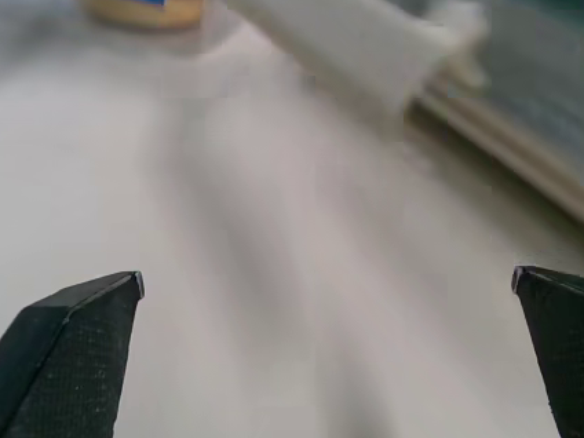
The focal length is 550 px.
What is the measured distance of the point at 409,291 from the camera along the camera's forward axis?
186 mm

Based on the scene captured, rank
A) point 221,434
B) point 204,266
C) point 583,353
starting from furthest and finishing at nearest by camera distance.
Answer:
point 204,266 → point 221,434 → point 583,353

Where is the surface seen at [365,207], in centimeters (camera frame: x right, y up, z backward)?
(3.1, 0.5, -22.8)

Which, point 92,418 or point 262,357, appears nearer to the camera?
point 92,418

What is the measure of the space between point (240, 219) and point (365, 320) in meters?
0.066

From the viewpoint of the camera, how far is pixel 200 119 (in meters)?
0.274

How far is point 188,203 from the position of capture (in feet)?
0.710

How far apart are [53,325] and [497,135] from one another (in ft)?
0.682

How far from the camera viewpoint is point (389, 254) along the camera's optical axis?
0.665 feet

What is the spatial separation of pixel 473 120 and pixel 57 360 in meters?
0.218

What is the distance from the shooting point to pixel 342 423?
0.142 m

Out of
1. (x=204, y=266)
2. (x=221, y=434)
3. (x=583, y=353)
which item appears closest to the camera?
(x=583, y=353)

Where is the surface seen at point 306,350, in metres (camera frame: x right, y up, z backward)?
(0.004, -0.040, -0.162)

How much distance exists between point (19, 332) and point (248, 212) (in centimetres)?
14.7

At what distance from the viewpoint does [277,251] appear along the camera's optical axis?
19.8 centimetres

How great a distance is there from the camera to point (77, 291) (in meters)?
0.084

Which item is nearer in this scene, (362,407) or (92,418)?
(92,418)

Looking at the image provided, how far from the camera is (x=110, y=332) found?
0.087 m

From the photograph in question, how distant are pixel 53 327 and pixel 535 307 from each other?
0.256 ft

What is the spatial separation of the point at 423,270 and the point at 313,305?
0.046 metres

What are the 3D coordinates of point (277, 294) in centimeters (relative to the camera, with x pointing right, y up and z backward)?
(-0.5, -2.5, -18.0)

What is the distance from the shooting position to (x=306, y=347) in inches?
6.40

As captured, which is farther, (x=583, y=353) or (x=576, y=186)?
(x=576, y=186)
